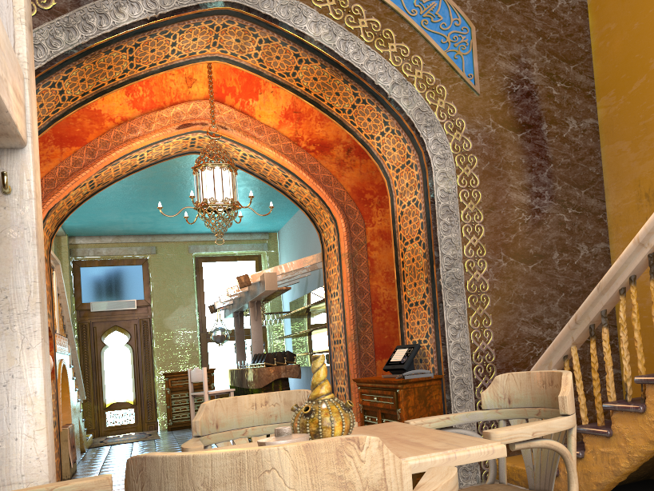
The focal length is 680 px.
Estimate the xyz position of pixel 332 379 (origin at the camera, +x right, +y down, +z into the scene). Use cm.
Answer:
(11, 201, 1024)

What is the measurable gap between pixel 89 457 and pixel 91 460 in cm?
44

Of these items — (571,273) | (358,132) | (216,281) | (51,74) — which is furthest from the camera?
(216,281)

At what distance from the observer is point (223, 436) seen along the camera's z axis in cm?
347

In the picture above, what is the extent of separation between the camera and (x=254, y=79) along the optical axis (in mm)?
9284

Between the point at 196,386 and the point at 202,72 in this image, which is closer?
the point at 202,72

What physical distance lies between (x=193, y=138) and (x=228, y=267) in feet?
25.0

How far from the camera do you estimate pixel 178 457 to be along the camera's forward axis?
139 cm

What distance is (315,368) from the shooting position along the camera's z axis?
2.47 m

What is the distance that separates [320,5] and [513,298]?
3.27 meters

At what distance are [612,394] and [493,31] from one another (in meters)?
4.07

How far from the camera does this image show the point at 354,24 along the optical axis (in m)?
6.59

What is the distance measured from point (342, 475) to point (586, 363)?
5943 mm

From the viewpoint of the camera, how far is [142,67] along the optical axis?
6915 mm

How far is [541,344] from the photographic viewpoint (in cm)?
652

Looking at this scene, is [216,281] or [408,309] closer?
[408,309]

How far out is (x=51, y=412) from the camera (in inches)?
144

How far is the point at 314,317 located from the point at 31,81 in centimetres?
1013

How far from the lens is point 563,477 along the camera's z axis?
4998mm

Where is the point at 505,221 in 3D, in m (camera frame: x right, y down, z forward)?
(1.75, -0.25, 6.64)

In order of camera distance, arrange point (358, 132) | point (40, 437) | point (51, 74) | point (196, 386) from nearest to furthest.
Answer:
point (40, 437), point (51, 74), point (358, 132), point (196, 386)

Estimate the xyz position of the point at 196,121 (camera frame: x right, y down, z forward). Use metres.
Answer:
(-1.63, -1.53, 9.24)

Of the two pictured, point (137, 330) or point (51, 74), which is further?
point (137, 330)
